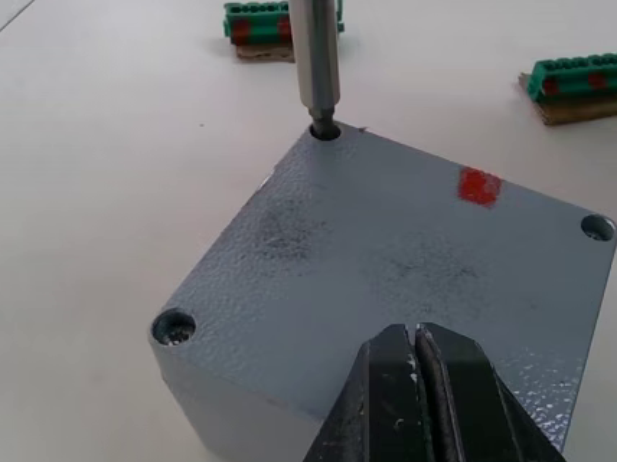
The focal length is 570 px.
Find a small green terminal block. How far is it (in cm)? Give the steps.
Pixel: (596, 75)
Edges: (585, 57), (590, 94)
Span in pixels = √((590 - 585)² + (94 - 57)²) = 37 px
Real span ≈ 1.5 cm
Depth = focal length · real span / span in pixels = 570 · 1.5 / 37 = 23.1 cm
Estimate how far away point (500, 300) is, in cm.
11.4
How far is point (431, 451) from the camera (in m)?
0.064
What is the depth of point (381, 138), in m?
0.131
